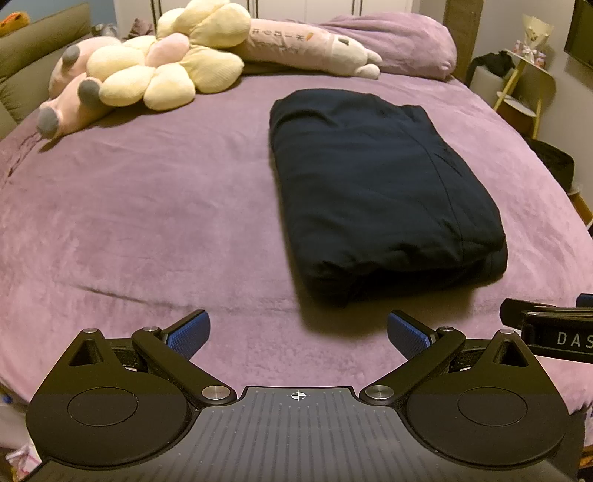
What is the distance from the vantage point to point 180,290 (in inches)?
10.52

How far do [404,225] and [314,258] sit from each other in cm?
7.8

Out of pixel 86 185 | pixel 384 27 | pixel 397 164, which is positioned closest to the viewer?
pixel 397 164

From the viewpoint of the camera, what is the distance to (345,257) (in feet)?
0.669

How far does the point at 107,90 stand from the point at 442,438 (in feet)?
2.643

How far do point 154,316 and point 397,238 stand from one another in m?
0.243

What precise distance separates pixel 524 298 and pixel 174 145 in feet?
2.028

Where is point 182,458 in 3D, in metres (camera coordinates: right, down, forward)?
(-0.024, 0.044, 0.039)

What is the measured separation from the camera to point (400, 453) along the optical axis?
41mm

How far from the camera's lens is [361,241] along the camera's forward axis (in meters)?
0.206

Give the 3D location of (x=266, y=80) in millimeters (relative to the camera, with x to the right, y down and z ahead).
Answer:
(-91, -464, 678)

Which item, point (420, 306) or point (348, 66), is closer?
point (420, 306)

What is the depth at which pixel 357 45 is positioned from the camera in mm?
656

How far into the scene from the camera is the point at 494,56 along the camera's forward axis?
58.73 inches

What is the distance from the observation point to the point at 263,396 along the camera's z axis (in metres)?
0.063

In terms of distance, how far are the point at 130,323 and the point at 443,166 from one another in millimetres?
366

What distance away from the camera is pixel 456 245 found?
203mm

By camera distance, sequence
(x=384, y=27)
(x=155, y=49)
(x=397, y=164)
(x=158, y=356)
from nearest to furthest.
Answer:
1. (x=158, y=356)
2. (x=397, y=164)
3. (x=155, y=49)
4. (x=384, y=27)

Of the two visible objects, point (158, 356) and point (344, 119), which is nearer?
point (158, 356)

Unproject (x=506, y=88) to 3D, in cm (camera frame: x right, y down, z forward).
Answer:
(154.0, -114.1, 132.7)

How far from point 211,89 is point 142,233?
1.687 feet

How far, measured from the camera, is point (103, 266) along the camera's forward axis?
0.282 metres

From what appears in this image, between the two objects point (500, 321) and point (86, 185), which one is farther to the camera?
point (86, 185)
